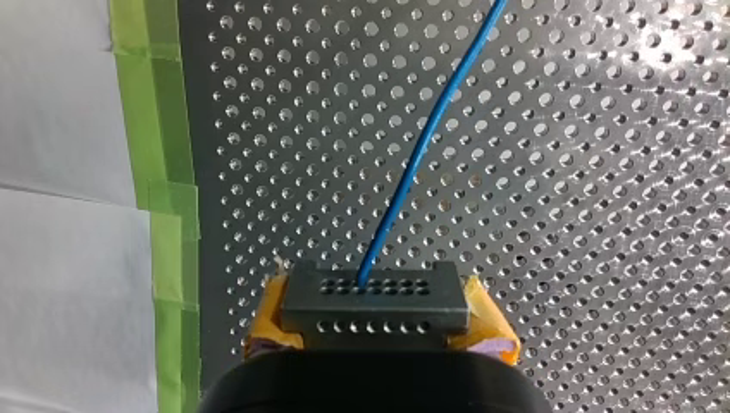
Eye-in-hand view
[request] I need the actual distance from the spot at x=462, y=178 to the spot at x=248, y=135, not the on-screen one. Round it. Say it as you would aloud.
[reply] sixteen centimetres
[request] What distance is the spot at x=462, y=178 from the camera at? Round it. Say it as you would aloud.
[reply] thirty-eight centimetres
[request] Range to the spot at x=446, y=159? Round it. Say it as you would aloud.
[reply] thirty-seven centimetres
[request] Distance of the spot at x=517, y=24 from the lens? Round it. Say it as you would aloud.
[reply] thirty-four centimetres
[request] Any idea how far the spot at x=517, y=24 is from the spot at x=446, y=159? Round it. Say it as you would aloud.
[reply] ten centimetres
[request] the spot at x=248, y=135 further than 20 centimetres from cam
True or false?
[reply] true
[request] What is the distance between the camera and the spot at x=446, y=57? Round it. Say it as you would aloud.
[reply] thirty-five centimetres
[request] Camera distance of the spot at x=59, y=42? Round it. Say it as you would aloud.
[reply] thirty-eight centimetres
